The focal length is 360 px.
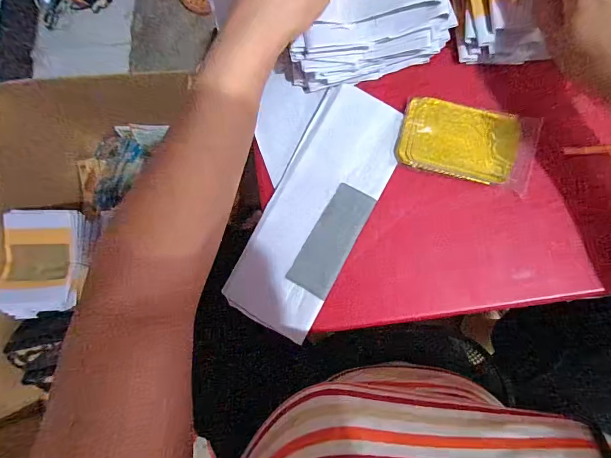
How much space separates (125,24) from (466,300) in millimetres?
1210

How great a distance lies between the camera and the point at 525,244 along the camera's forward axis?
12.67 inches

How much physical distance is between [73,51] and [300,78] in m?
1.01

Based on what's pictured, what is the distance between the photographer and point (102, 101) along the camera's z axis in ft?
3.19

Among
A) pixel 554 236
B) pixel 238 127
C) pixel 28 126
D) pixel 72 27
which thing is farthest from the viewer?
pixel 72 27

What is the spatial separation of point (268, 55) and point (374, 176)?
14.5cm

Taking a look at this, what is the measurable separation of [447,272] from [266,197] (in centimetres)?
19.6

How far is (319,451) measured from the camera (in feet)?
0.60

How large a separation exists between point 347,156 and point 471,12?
175 millimetres

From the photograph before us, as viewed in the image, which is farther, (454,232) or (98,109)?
(98,109)

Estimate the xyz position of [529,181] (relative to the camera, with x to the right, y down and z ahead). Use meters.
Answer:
(0.209, -0.044, 0.316)

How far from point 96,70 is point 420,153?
1.07 m

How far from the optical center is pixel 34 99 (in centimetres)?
81.9

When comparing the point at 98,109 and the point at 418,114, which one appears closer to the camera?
the point at 418,114

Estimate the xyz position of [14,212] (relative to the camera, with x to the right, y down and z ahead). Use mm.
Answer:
(-565, -32, 755)

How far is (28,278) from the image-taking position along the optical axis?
0.78 metres

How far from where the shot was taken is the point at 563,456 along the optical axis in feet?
0.59

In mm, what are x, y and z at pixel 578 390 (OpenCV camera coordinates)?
(315, 186, 382)

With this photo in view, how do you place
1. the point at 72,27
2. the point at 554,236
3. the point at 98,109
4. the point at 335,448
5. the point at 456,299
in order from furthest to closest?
the point at 72,27 → the point at 98,109 → the point at 456,299 → the point at 554,236 → the point at 335,448

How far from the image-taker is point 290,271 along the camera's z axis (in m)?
0.34

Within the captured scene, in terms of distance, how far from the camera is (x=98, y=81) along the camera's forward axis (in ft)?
3.14

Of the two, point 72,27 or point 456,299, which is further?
point 72,27

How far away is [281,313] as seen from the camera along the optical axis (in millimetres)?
330
